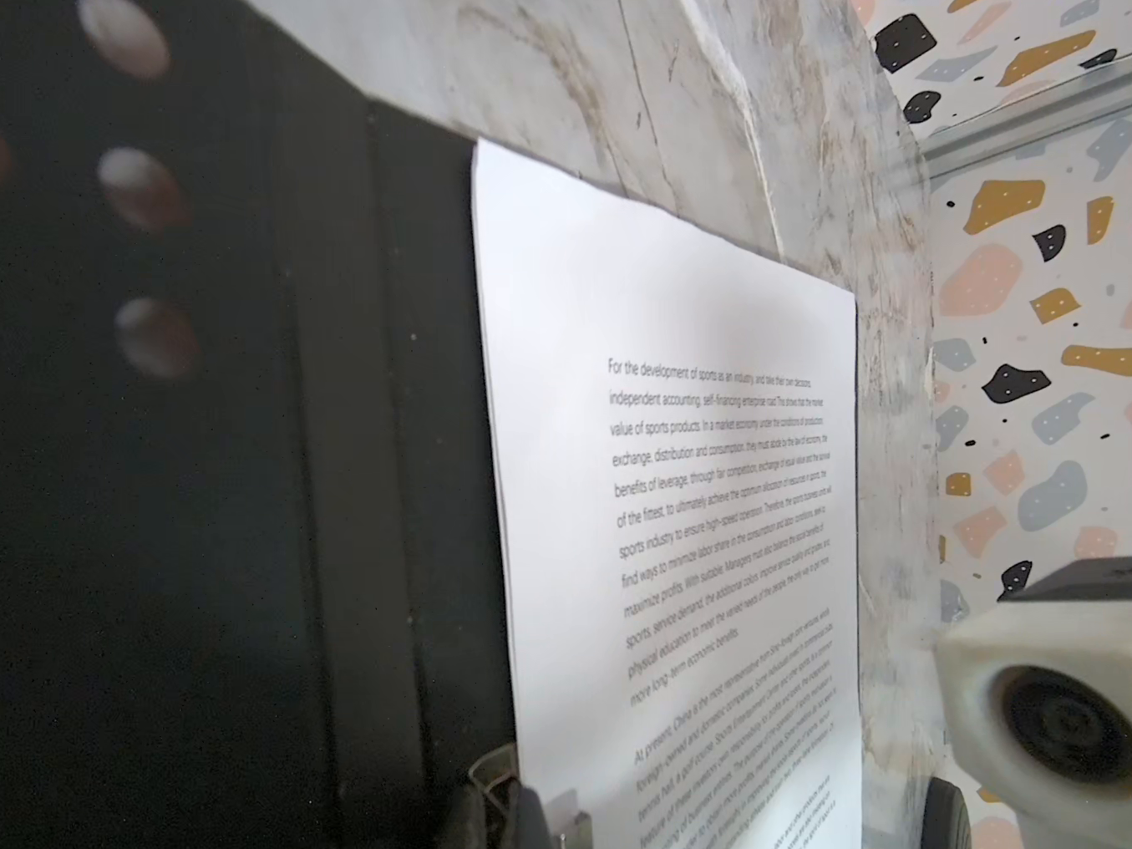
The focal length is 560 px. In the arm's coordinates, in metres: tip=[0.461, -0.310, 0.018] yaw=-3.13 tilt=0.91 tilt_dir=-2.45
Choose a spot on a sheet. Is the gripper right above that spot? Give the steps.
Sheet: pixel (666, 327)
Spot straight below the gripper: (478, 822)
Error right in the picture: about 0.063 m
Error up in the picture: about 0.096 m
Picture right, in the arm's axes = (cos(yaw), sin(yaw)) = (cos(-3.13), sin(-3.13)) = (-1.000, -0.012)
Picture up, in the arm's axes = (-sin(yaw), cos(yaw)) = (0.012, -1.000)
Move = error right * picture right + error up * picture up = 0.063 * (-1.000, -0.012) + 0.096 * (0.012, -1.000) = (-0.062, -0.097) m
New position = tip + move = (0.461, -0.310) + (-0.062, -0.097) = (0.399, -0.407) m
Distance to move = sqrt((-0.062)^2 + (-0.097)^2) = 0.115 m
Lined up (within 0.02 m)? 0.115 >= 0.02, so no
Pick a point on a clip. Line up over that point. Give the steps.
Clip: pixel (493, 774)
Spot straight below the gripper: (478, 822)
Error right in the picture: about 0.003 m
Error up in the picture: about 0.006 m
Picture right, in the arm's axes = (cos(yaw), sin(yaw)) = (cos(-3.13), sin(-3.13)) = (-1.000, -0.012)
Picture up, in the arm's axes = (-sin(yaw), cos(yaw)) = (0.012, -1.000)
Move = error right * picture right + error up * picture up = 0.003 * (-1.000, -0.012) + 0.006 * (0.012, -1.000) = (-0.003, -0.006) m
New position = tip + move = (0.461, -0.310) + (-0.003, -0.006) = (0.458, -0.316) m
Distance to move = sqrt((-0.003)^2 + (-0.006)^2) = 0.007 m
Already lined up (within 0.02 m)? 0.007 < 0.02, so yes
